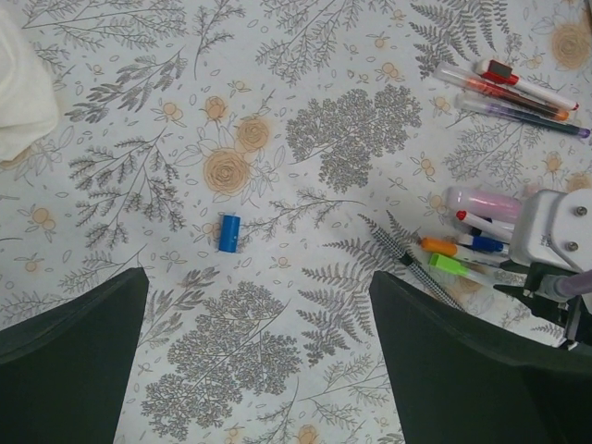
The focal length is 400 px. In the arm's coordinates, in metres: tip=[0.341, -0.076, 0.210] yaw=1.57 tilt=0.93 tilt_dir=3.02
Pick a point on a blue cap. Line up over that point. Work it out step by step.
Blue cap: pixel (229, 231)
Where the gripper would land: (227, 257)
Offset right in the image: about 0.000 m
Offset up in the image: about 0.022 m
Image right, in the arm's axes = (cos(yaw), sin(yaw)) = (cos(1.57), sin(1.57)) = (0.001, 1.000)
Image up, in the arm's axes = (-sin(yaw), cos(yaw)) = (-1.000, 0.001)
Move = offset right * image right + offset up * image up = 0.000 * (0.001, 1.000) + 0.022 * (-1.000, 0.001) = (-0.022, 0.000) m
New position = tip + move = (0.341, -0.076) + (-0.022, 0.000) = (0.319, -0.076) m
Distance to move = sqrt((-0.022)^2 + 0.000^2) = 0.022 m
Lined up to begin with (within 0.02 m)? 0.022 >= 0.02, so no
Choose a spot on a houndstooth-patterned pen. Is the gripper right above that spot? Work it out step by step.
Houndstooth-patterned pen: pixel (395, 250)
Where the gripper would land: (227, 257)
Offset right in the image: about 0.153 m
Offset up in the image: about 0.006 m
Image right, in the arm's axes = (cos(yaw), sin(yaw)) = (cos(1.57), sin(1.57)) = (0.001, 1.000)
Image up, in the arm's axes = (-sin(yaw), cos(yaw)) = (-1.000, 0.001)
Move = offset right * image right + offset up * image up = 0.153 * (0.001, 1.000) + 0.006 * (-1.000, 0.001) = (-0.006, 0.153) m
New position = tip + move = (0.341, -0.076) + (-0.006, 0.153) = (0.335, 0.077) m
Distance to move = sqrt((-0.006)^2 + 0.153^2) = 0.153 m
Lined up (within 0.02 m)? 0.153 >= 0.02, so no
